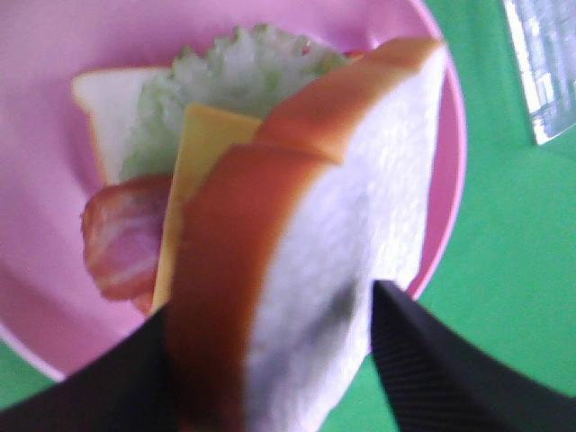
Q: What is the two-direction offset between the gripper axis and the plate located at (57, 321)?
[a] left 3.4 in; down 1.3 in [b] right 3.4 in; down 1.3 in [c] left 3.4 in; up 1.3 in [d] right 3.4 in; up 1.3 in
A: [a]
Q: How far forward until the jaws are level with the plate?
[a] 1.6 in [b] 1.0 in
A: [a]
